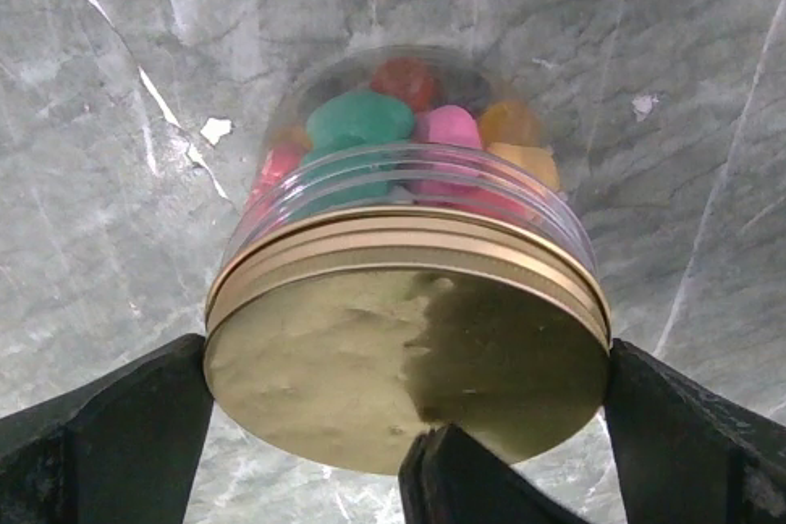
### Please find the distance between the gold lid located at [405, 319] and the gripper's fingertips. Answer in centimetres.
From the end effector fingertips to the gold lid located at [405, 319] it is 2.4 centimetres.

